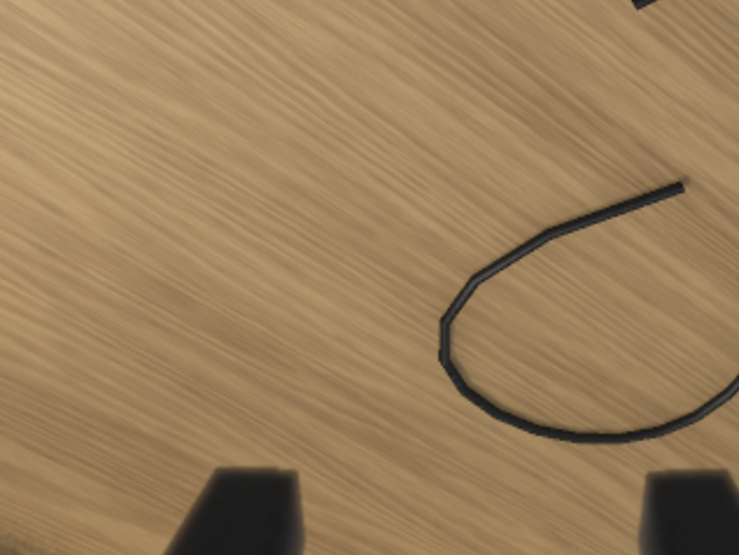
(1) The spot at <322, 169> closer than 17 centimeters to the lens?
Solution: Nope.
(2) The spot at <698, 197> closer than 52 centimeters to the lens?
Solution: Yep.
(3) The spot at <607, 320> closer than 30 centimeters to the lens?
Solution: Nope.
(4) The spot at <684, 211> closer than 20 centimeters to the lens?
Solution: Nope.
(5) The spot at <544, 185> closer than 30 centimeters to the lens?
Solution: Nope.
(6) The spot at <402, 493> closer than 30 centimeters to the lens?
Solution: Nope.
